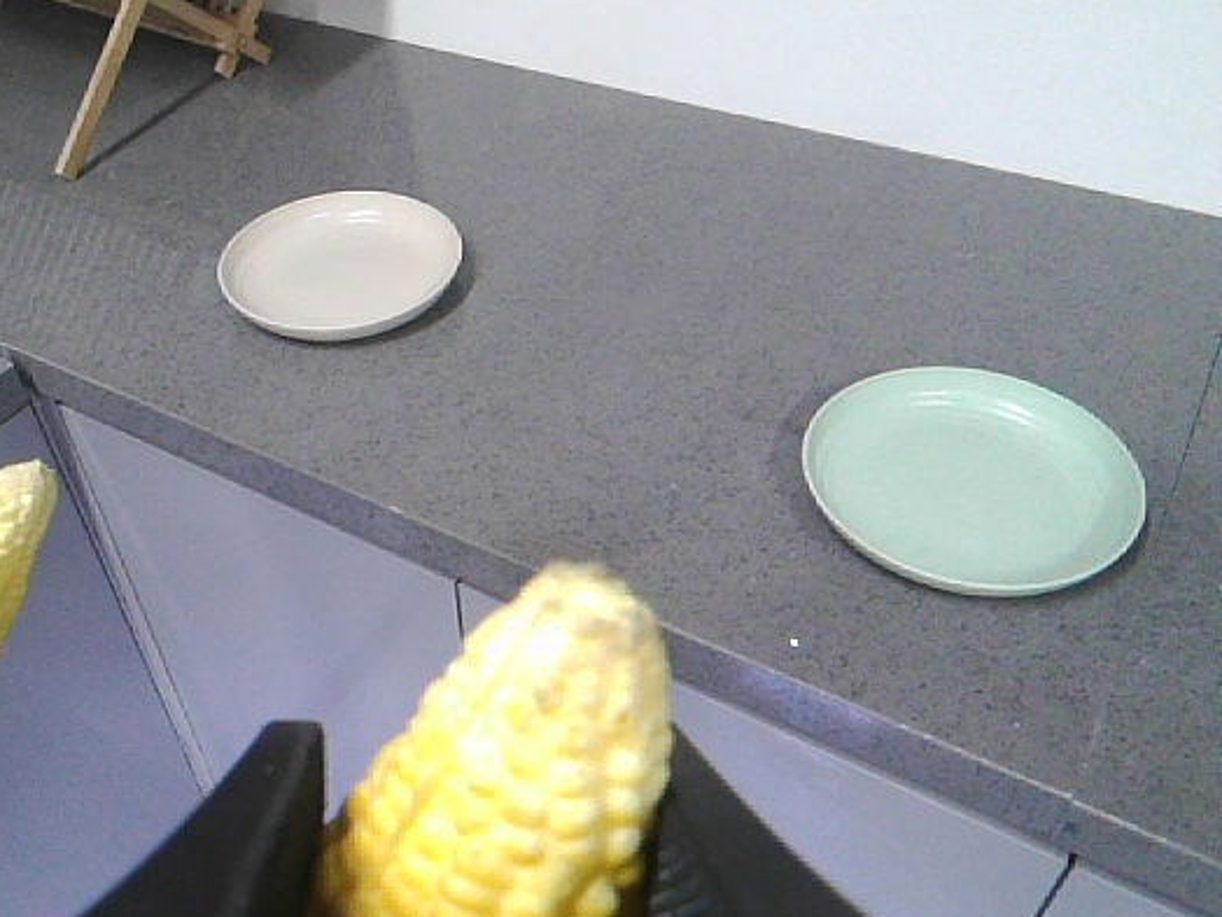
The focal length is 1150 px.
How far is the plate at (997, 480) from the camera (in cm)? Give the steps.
Physical size ~ 19.2 cm
Edges: (808, 480), (1143, 480)
Size in pixels = 1143 - 808 = 335 px
Distance = focal length * physical size / size in pixels = 1150 * 19.2 / 335 = 65.9 cm
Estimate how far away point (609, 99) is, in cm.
112.2
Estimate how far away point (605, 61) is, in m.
1.131
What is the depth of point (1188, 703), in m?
0.611
